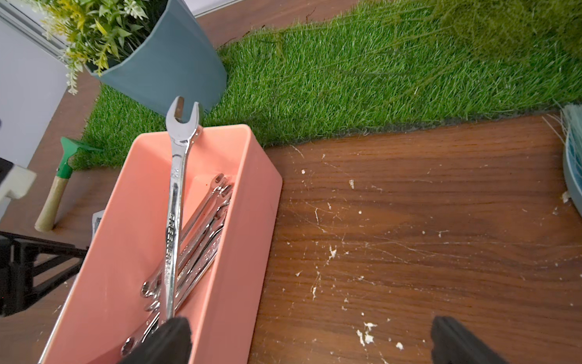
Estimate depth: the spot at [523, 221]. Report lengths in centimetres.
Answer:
The spot at [523, 221] sits about 20.1 cm away.
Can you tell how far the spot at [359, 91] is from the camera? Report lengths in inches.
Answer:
Around 11.5 in.
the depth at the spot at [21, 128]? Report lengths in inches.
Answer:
Its depth is about 23.2 in.
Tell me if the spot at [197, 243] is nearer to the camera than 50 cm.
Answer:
Yes
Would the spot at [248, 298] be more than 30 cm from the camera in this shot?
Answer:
No
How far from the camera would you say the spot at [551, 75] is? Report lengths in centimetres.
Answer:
22.5 cm.
